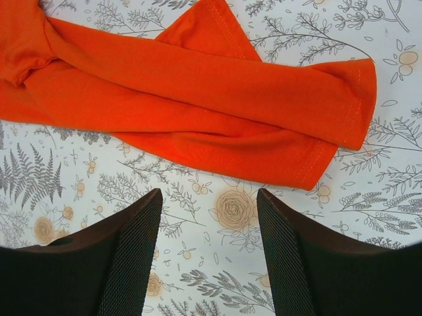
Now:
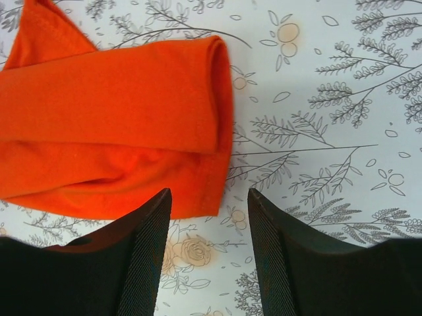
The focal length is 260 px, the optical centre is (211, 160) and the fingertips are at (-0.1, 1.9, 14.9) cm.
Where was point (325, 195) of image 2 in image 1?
[406, 187]
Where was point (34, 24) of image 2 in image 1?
[206, 8]
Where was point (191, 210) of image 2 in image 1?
[289, 180]
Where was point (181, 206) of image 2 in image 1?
[280, 175]
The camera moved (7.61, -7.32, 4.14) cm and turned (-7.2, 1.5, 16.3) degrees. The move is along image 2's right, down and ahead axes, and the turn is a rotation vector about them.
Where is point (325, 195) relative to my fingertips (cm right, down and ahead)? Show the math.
In image 1: (406, 187)
Lens distortion: small
Corrected for the turn = (406, 187) rotated by (7.2, -1.5, -16.3) degrees = (392, 100)
Shift in y = 100 - 195 = -95 px
Pixels from centre = 100 - 160 = -60 px
Depth = (focal length × move down - pixels from centre × move ahead) / shift = (260 × (-7.32) - (-60) × 4.14) / (-95) = (-1903.2 - (-248.4)) / (-95) = -1654.8 / (-95) = 17.4 cm
Right of the camera = (x - centre x) × depth / focal length = (325 - 211) × 17.4 / 260 = 7.6 cm
Down from the camera = (y - centre y) × depth / focal length = (195 - 160) × 17.4 / 260 = 2.3 cm
Offset = (right, down, depth) - fingertips = (7.6, 2.3, 17.4) - (-0.1, 1.9, 14.9) = (7.7, 0.4, 2.5) cm
If I closed now, would that point be between the fingertips? no
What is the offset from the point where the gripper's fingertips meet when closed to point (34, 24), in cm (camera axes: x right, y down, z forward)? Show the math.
In image 1: (206, 8)
Lens distortion: small
Corrected for the turn = (206, 8) rotated by (7.2, -1.5, -16.3) degrees = (147, -30)
Shift in x = 147 - 34 = 113 px
Pixels from centre = 147 - 211 = -64 px
Depth = (focal length × move right - pixels from centre × move ahead) / shift = (260 × 7.61 - (-64) × 4.14) / 113 = (1978.6 - (-264.96)) / 113 = 2243.56 / 113 = 19.9 cm
Right of the camera ≈ -13.8 cm
Down from the camera ≈ -10.7 cm
Offset = (right, down, depth) - fingertips = (-13.8, -10.7, 19.9) - (-0.1, 1.9, 14.9) = (-13.7, -12.6, 5.0) cm
If I closed now, would that point be between the fingertips? no
